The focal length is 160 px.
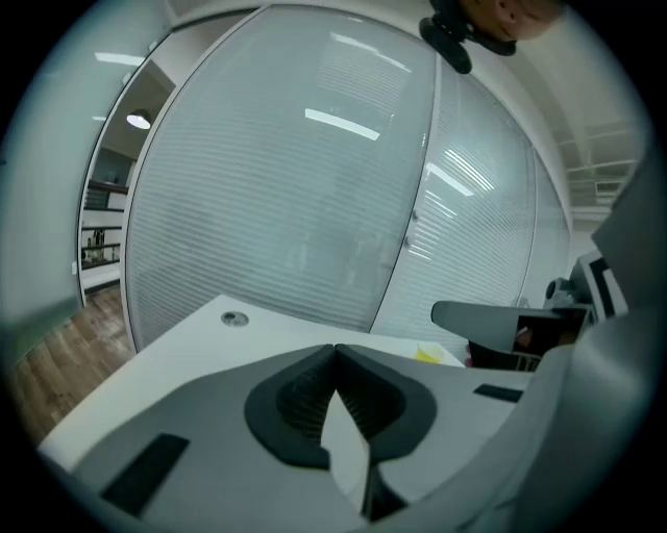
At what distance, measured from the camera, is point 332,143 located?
0.43 metres

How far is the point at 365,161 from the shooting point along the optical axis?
17.84 inches

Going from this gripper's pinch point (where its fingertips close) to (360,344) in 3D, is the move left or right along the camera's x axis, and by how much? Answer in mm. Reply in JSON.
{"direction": "right", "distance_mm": 65}

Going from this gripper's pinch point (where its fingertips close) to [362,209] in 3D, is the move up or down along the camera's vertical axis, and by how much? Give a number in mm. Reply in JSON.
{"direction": "up", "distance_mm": 230}

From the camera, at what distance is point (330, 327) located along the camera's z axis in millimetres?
439

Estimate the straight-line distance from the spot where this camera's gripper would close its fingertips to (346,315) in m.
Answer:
0.43

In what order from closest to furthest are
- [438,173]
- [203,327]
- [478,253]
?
[203,327] → [438,173] → [478,253]

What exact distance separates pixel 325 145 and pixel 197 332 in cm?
59.7

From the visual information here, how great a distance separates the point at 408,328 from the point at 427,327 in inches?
4.37

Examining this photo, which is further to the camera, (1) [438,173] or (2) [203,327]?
(1) [438,173]

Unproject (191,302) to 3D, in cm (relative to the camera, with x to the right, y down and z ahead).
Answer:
(-50.6, 13.2, 44.3)

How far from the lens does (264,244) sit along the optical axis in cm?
45.5

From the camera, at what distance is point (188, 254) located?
42.5 centimetres

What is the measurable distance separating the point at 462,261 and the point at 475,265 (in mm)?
115

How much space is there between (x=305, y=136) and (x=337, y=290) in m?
0.51

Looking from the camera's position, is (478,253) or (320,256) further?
(478,253)

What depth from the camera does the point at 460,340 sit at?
65.8 cm

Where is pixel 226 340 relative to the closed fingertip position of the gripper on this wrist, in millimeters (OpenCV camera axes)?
(-210, 91, 140)

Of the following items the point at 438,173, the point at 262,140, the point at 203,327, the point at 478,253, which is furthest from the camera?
the point at 478,253

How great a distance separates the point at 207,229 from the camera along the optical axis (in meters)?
0.42

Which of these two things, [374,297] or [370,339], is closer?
[370,339]

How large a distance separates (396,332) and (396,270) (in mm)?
262

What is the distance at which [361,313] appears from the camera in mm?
529

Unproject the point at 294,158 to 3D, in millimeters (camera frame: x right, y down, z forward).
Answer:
(-119, -332, 426)

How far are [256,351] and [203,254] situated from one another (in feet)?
1.27

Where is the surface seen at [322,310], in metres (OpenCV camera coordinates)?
(-0.034, 0.150, 0.508)

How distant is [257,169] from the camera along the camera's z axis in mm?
417
